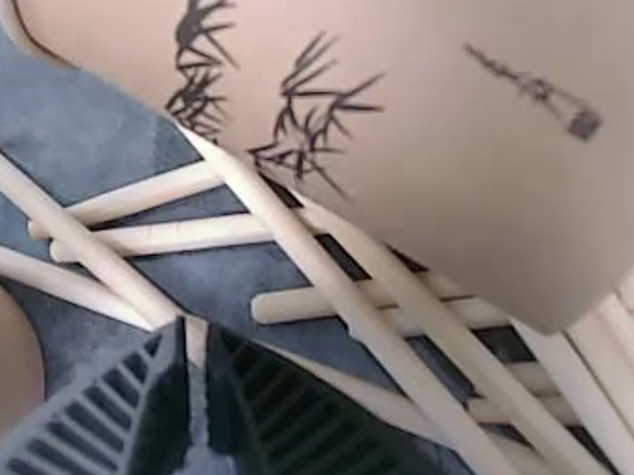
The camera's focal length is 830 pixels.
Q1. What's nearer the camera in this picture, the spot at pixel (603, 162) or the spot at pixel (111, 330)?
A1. The spot at pixel (603, 162)

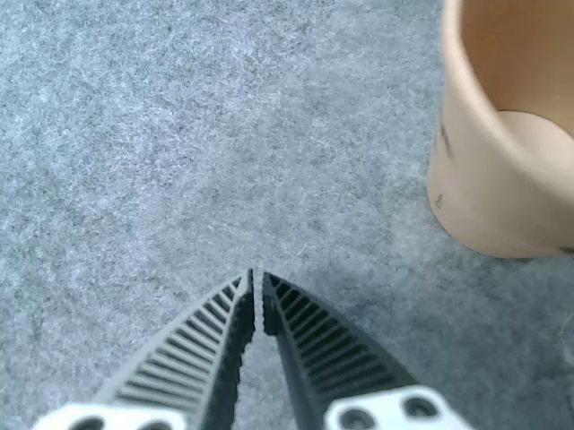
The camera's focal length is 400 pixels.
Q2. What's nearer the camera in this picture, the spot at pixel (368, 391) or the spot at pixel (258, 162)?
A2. The spot at pixel (368, 391)

